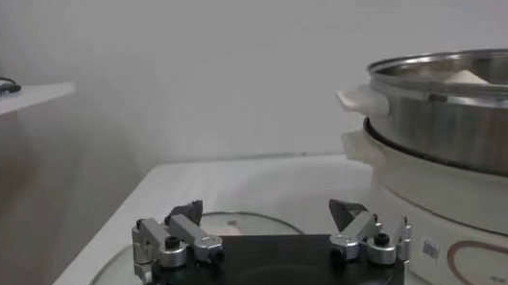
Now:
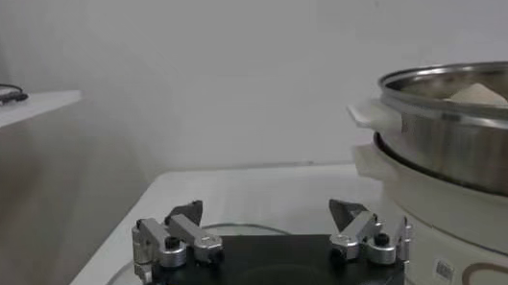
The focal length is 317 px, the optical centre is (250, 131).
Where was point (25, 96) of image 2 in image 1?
[18, 88]
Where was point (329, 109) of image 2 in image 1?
[322, 100]
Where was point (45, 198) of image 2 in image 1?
[40, 191]
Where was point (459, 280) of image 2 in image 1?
[444, 258]
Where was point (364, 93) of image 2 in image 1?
[353, 82]
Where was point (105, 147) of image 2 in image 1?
[99, 140]
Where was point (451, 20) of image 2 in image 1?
[442, 11]
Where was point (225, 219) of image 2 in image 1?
[217, 207]
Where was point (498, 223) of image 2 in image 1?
[481, 200]
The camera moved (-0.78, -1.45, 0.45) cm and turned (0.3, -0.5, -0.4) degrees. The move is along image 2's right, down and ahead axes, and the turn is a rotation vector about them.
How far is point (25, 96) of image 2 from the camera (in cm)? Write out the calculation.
Match in image 1: (18, 88)
Lens distortion: small
With the camera's turn undone = (18, 88) rotated by (-0.3, 0.5, 0.4) degrees = (23, 88)
Disparity in y = 88 - 96 = -8 px, too small to triangulate
Depth ≈ 55.3 cm
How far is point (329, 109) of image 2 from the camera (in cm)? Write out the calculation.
Match in image 1: (322, 100)
Lens distortion: small
With the camera's turn undone = (322, 100) rotated by (-0.3, 0.5, 0.4) degrees = (325, 102)
Disparity in y = 102 - 109 = -7 px, too small to triangulate
Depth ≈ 67.0 cm
